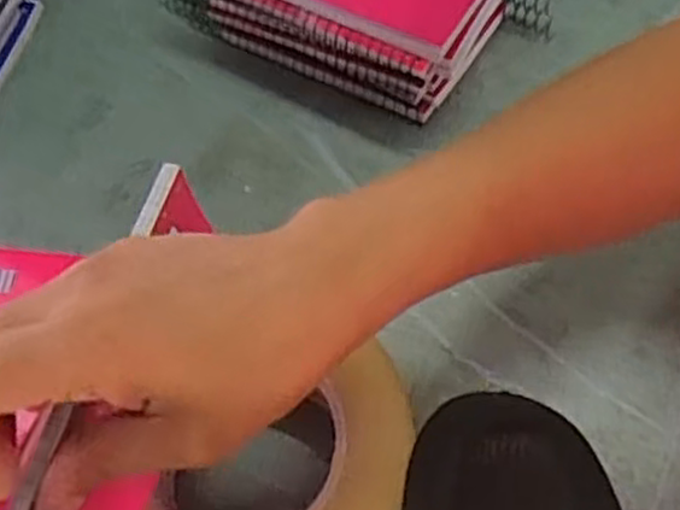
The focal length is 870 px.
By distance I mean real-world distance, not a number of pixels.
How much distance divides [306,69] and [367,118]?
0.154ft

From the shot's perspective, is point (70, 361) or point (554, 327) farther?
point (554, 327)

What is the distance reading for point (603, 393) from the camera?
0.38 metres

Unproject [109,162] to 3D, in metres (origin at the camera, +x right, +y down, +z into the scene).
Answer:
(-0.122, -0.050, 0.464)

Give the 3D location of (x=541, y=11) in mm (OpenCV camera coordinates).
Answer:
(111, -134, 464)

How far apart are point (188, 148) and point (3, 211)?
10.0cm

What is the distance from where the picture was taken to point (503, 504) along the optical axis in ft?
1.06

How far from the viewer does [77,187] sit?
0.46m

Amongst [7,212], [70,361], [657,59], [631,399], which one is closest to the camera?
[70,361]

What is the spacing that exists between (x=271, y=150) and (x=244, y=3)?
0.08 metres

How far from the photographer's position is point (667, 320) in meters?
0.39

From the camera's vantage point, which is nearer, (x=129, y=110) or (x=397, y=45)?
(x=397, y=45)

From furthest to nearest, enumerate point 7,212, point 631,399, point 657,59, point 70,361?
point 7,212 > point 631,399 > point 657,59 > point 70,361

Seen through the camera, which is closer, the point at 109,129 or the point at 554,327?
the point at 554,327

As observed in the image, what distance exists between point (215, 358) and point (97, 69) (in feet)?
1.01

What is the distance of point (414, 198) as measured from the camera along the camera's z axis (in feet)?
0.88

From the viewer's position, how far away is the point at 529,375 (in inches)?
15.21

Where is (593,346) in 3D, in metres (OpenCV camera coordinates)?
(0.115, 0.041, 0.389)

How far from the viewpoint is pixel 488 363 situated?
1.278ft

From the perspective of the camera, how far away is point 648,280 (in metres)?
0.40

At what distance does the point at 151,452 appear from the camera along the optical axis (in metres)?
0.24

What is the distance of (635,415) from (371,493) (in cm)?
12.8

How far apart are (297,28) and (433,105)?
0.264 ft
